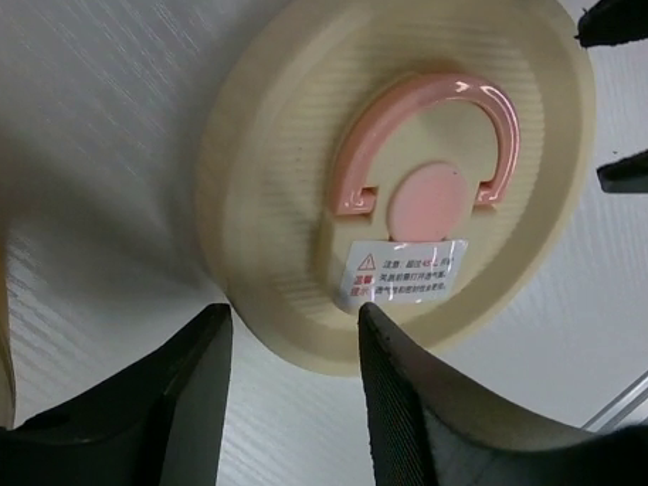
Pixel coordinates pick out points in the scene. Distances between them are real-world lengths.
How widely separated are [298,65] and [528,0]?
62 millimetres

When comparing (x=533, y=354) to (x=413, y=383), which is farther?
(x=533, y=354)

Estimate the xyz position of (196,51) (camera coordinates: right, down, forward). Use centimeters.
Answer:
(-2.9, -4.3, 12.3)

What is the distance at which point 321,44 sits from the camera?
0.387 ft

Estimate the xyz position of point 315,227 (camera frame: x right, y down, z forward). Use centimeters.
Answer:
(-0.2, -0.4, 14.5)

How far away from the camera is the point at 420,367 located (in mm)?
97

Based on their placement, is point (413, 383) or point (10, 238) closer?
point (413, 383)

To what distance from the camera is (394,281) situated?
159mm

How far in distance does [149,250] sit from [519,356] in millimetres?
171

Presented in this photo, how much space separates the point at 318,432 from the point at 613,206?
14.3cm

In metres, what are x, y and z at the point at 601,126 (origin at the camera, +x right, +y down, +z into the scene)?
(0.096, -0.040, 0.197)

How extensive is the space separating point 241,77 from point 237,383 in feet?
0.322

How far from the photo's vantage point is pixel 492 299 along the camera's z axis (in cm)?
18.3

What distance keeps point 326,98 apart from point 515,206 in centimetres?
7.7

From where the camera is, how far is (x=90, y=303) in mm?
140

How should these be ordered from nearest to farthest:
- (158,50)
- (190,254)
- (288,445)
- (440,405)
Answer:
(440,405) < (158,50) < (190,254) < (288,445)

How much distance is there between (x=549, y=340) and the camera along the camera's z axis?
0.813 feet

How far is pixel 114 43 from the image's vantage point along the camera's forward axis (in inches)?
4.50

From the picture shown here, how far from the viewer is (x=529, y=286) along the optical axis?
0.726 ft

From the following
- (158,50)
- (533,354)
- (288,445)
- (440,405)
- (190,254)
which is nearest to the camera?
(440,405)

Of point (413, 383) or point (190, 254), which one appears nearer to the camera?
point (413, 383)

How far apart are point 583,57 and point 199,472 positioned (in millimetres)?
142

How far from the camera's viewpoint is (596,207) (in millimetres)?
217
